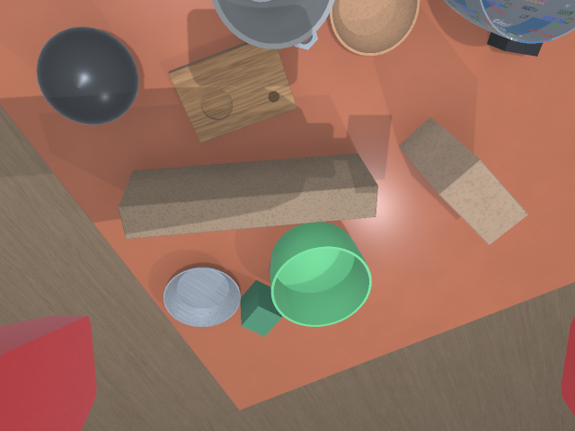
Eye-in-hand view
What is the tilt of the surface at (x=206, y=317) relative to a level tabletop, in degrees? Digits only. 55
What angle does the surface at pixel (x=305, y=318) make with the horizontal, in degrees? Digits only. 88
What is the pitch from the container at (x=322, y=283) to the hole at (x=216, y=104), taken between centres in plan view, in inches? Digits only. 7.6
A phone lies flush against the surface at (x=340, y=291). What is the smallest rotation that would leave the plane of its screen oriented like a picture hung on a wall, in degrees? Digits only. 6
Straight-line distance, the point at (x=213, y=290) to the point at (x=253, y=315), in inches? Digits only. 2.2
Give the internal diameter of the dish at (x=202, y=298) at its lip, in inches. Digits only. 3.0
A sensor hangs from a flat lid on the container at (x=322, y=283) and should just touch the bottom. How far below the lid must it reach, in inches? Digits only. 1.8
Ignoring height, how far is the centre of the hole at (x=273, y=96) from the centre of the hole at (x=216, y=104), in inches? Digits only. 1.9
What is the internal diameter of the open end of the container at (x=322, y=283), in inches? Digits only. 3.7
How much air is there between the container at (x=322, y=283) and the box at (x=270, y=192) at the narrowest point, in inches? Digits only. 1.5
